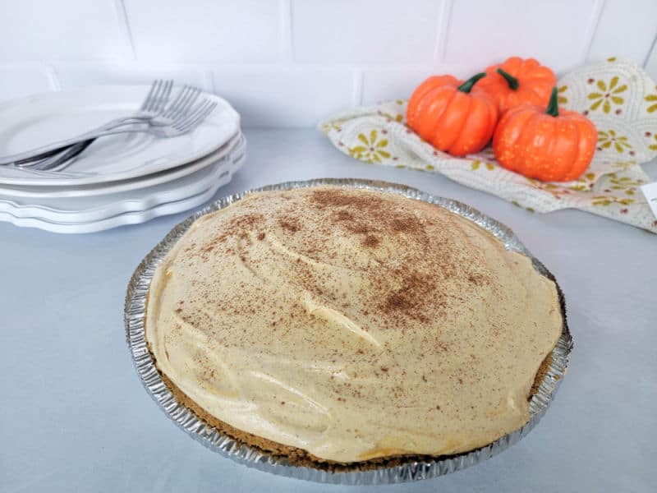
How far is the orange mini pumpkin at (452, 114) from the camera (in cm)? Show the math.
Opposite edges: (405, 114), (498, 114)
True span ≈ 8.5 cm
Apparent span = 498 - 405 = 93 px
Focal length ≈ 430 px
Depth = focal length × true span / apparent span = 430 × 8.5 / 93 = 39.3 cm
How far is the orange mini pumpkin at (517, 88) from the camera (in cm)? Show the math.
Opposite edges: (477, 84), (556, 84)
True span ≈ 7.8 cm
Apparent span = 556 - 477 = 79 px
Depth = focal length × true span / apparent span = 430 × 7.8 / 79 = 42.5 cm
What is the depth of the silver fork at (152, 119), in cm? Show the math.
Opposite edges: (5, 164), (215, 105)
True span ≈ 18.2 cm
Apparent span = √((215 - 5)² + (164 - 105)²) = 218 px
Depth = focal length × true span / apparent span = 430 × 18.2 / 218 = 35.9 cm
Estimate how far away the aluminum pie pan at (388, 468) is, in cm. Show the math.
Opposite edges: (123, 325), (569, 325)
True span ≈ 18.4 cm
Apparent span = 569 - 123 = 446 px
Depth = focal length × true span / apparent span = 430 × 18.4 / 446 = 17.7 cm
